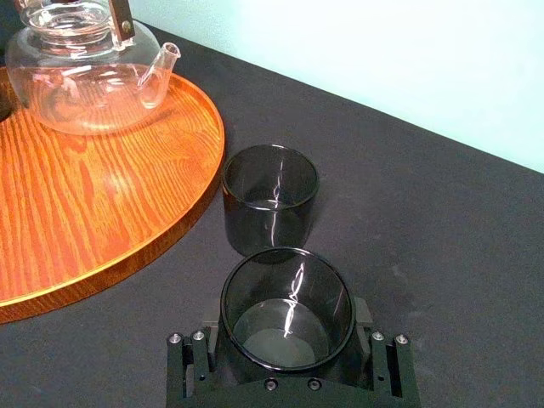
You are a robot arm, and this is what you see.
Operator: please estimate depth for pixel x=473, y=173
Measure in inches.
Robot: I'd estimate 12.7 in.
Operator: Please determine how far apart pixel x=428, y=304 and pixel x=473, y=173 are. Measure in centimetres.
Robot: About 16.5 cm, straight-line.
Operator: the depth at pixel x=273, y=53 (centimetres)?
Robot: About 43.9 cm from the camera.
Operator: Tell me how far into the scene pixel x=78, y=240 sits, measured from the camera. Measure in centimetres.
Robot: 24.4 cm or so.
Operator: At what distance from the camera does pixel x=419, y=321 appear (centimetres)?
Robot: About 21.7 cm from the camera.
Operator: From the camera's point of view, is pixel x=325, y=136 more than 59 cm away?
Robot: No.
